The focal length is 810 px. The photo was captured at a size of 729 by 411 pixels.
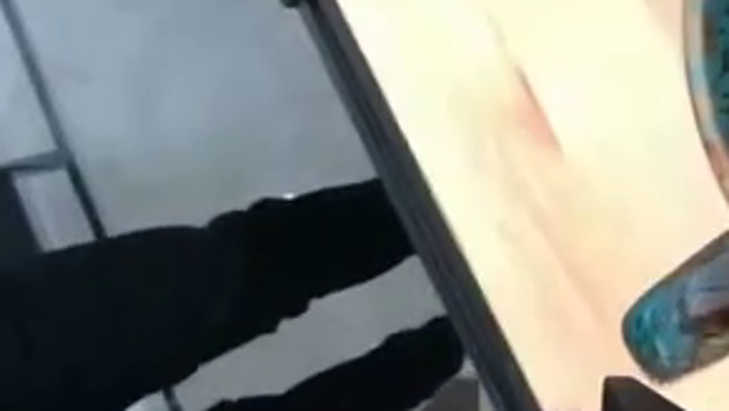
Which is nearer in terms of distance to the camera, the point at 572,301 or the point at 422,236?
the point at 572,301

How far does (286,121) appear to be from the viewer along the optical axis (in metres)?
1.658

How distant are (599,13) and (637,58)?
18 millimetres

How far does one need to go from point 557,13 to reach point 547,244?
0.072 meters

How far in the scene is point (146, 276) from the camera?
708 mm

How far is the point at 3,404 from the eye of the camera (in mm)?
640

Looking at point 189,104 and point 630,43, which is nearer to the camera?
point 630,43

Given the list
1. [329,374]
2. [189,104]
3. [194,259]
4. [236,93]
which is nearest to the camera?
[194,259]

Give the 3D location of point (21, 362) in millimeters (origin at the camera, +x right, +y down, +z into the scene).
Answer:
(-256, 120, 644)

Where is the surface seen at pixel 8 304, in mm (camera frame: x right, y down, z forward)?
(-268, 77, 656)

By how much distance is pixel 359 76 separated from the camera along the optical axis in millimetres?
315

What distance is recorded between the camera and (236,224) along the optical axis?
2.590ft

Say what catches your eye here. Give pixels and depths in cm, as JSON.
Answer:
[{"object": "handle", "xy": [705, 309], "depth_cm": 11.8}]

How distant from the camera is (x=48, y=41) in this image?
234.1 cm

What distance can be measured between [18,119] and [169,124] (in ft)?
2.623

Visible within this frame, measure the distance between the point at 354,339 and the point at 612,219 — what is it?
1259mm

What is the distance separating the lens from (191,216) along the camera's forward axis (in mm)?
1962

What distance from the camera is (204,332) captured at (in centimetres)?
72.4
